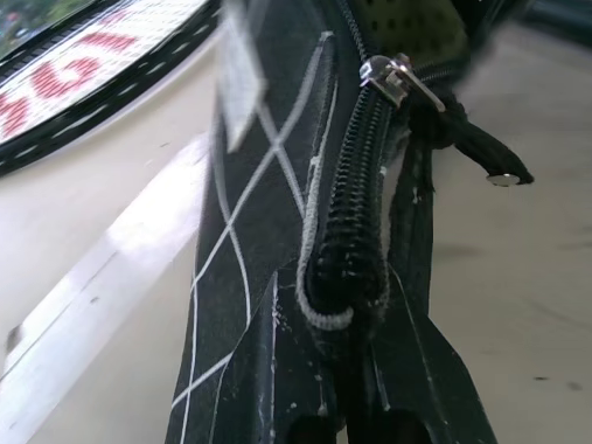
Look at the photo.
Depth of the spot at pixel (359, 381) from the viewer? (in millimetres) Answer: 64 mm
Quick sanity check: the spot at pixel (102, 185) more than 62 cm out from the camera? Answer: no
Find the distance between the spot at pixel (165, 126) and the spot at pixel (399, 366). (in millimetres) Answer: 268 mm
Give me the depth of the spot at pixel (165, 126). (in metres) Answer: 0.298 m
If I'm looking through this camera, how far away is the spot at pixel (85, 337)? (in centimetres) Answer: 19.0 cm
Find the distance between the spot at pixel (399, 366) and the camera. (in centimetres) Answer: 6.2 cm
